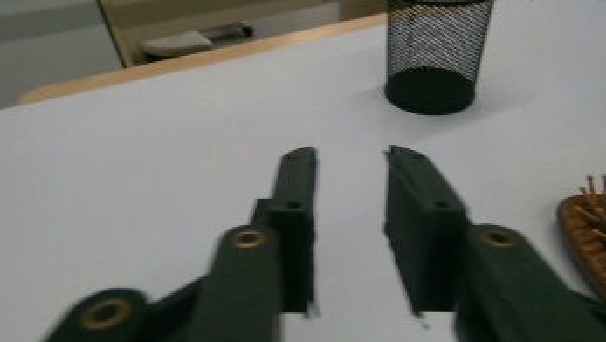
Input: In this picture, how far from the camera is the spot at pixel (x=456, y=288)? Measure in centimeters.
Output: 7.7
Input: Roughly how far is the spot at pixel (x=0, y=46) from the spot at pixel (x=357, y=72) in the actual scene? Measure in centimeters.
Output: 130.8
Input: Depth reading at the spot at pixel (x=271, y=253)? Measure in centimeters.
Output: 6.8
Input: Tell me the distance from the viewpoint to the spot at pixel (x=549, y=93). Measure in centimeters.
Output: 33.8
Input: Distance between the spot at pixel (x=456, y=288) and the spot at pixel (x=271, y=253) please
Measure in centimeters.
Output: 3.9
Input: how far apart the spot at pixel (x=409, y=220) and the spot at pixel (x=549, y=93)
Measure in centimeters.
Output: 33.7
